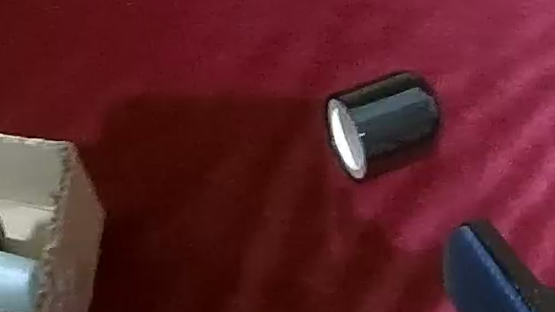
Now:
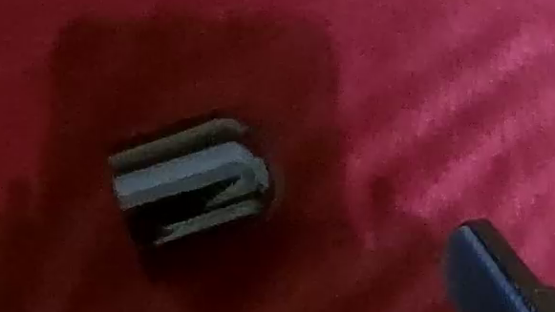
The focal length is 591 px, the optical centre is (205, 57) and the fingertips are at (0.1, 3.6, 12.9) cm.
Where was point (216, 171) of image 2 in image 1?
[399, 111]
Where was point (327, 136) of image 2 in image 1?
[443, 103]
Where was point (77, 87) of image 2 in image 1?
[267, 71]
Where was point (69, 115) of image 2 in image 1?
[259, 92]
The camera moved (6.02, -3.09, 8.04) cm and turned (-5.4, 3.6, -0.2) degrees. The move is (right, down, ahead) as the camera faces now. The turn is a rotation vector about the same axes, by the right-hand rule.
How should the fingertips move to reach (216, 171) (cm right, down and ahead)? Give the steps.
In image 1: (399, 111)
Lens distortion: too large to triangulate
Depth ≈ 14.1 cm
Right of the camera = (x - centre x) × depth / focal length = (216 - 205) × 14.1 / 591 = 0.3 cm
Down from the camera = (y - centre y) × depth / focal length = (171 - 57) × 14.1 / 591 = 2.7 cm
Offset = (right, down, depth) - fingertips = (0.3, 2.7, 14.1) - (0.1, 3.6, 12.9) = (0.2, -0.9, 1.2) cm
Would closing now pinch that exact spot? maybe
